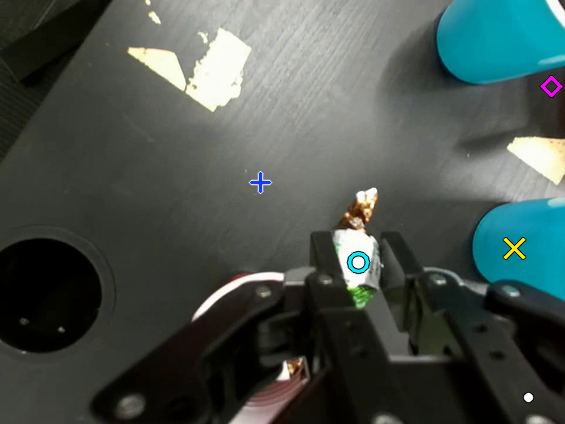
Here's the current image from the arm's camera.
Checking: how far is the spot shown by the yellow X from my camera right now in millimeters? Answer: 260 mm
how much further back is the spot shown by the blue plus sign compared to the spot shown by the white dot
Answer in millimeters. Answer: 209 mm
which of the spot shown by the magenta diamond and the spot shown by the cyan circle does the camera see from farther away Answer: the spot shown by the magenta diamond
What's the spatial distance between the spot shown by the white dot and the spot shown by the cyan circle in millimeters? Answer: 91 mm
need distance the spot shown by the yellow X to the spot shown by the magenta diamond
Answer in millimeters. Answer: 139 mm
